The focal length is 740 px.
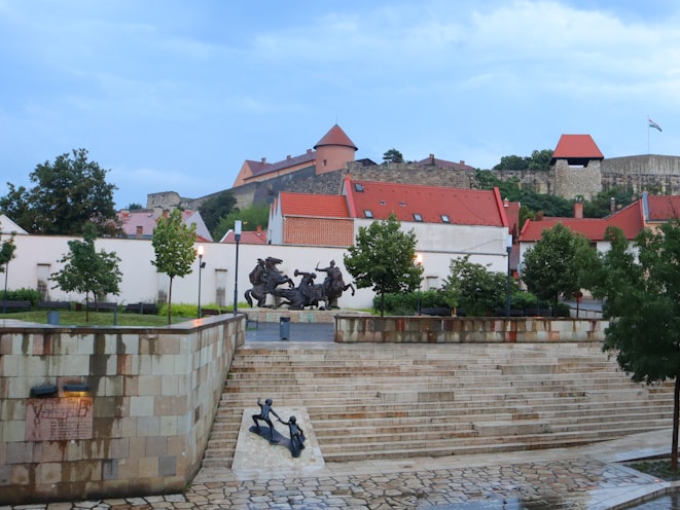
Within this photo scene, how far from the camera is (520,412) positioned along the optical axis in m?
16.9

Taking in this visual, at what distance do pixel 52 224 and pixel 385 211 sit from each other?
2367 centimetres

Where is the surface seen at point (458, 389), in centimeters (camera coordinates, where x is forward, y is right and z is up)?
(1778, 286, -323)

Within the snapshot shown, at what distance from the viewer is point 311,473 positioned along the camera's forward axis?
13380 millimetres

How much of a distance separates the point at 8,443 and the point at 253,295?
24.7 m

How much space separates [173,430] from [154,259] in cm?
2947

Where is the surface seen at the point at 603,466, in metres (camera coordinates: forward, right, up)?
(14.18, 5.11, -4.10)

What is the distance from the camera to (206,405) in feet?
46.9

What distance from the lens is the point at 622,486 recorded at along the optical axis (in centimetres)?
1273

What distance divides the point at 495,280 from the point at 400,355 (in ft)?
50.6

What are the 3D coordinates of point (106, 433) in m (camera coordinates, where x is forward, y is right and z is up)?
(12.08, -3.70, -2.84)

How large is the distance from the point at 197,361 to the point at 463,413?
21.5 feet

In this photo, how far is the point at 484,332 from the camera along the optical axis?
23.0 metres

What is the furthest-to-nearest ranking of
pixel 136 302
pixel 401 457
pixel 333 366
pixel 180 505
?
pixel 136 302, pixel 333 366, pixel 401 457, pixel 180 505

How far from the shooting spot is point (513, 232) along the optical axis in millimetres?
63006

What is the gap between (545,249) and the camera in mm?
34383

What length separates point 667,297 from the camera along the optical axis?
13.5 metres

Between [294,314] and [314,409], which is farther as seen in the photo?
[294,314]

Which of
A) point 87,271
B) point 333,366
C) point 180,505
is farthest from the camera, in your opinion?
point 87,271

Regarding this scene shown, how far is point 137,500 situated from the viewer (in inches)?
466

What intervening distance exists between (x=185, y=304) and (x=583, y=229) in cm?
3206

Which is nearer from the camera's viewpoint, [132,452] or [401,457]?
[132,452]

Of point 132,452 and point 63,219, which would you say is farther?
point 63,219
